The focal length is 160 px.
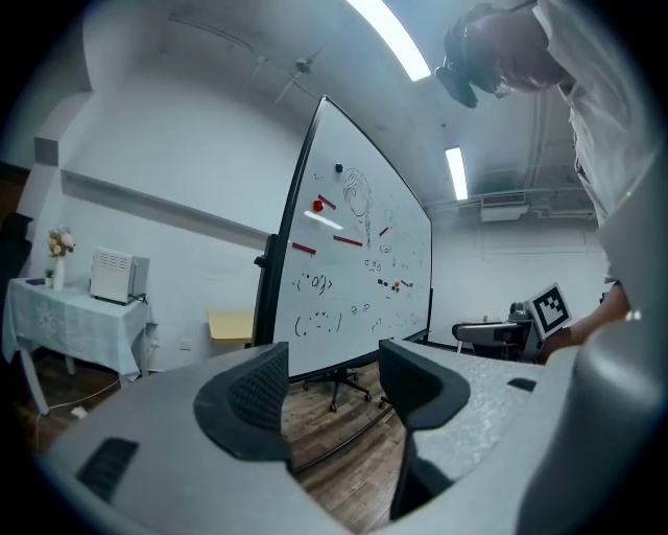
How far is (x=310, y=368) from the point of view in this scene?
0.37 metres

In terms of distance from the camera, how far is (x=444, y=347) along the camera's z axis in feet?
10.38

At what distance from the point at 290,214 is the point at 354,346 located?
1.445 feet

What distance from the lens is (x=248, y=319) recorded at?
3.805 ft

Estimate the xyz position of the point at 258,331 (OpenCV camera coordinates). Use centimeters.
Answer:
(-15.7, 12.9, 28.3)

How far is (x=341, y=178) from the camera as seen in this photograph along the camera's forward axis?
1.527ft

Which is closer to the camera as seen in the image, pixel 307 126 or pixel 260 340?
pixel 260 340

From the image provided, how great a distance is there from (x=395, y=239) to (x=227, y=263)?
1.40m

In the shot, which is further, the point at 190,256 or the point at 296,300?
the point at 190,256

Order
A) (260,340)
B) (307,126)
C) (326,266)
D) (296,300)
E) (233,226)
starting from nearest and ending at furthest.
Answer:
(260,340), (296,300), (326,266), (233,226), (307,126)

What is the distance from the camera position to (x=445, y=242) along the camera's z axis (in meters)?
3.67

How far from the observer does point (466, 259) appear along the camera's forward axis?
3255 millimetres

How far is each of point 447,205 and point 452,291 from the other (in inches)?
80.83

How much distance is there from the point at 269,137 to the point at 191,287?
177.7 centimetres

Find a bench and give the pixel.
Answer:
[63,319]

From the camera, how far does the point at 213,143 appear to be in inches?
40.64

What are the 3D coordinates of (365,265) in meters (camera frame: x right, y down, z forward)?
(0.099, -0.004, 0.539)

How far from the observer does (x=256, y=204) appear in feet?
4.64
